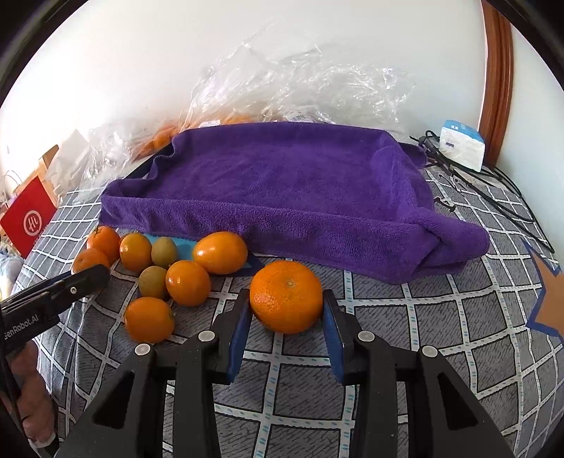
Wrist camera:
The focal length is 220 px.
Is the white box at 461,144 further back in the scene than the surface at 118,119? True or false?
False.
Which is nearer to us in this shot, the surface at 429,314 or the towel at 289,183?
The closer one is the surface at 429,314.
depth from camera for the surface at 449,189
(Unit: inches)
Roughly 8.3 inches from the viewpoint.
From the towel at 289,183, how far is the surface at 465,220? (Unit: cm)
Estimated: 19.8 centimeters.
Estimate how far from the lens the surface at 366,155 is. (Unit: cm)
Depth: 26.3 centimeters.
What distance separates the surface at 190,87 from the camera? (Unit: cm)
Approximately 37.9 centimeters.
